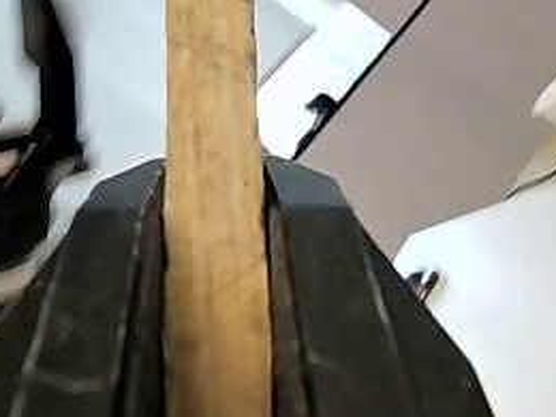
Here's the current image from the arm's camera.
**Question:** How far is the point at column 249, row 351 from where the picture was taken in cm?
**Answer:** 7.3 centimetres

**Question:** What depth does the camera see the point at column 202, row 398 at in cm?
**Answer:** 7.2 centimetres

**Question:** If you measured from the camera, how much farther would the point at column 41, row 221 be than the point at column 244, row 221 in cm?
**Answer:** 23.9 centimetres

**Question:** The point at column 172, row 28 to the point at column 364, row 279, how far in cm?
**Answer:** 4.2 centimetres

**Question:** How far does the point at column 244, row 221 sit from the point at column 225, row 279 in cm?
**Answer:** 0.7 centimetres

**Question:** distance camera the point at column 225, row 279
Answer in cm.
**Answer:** 7.5 centimetres

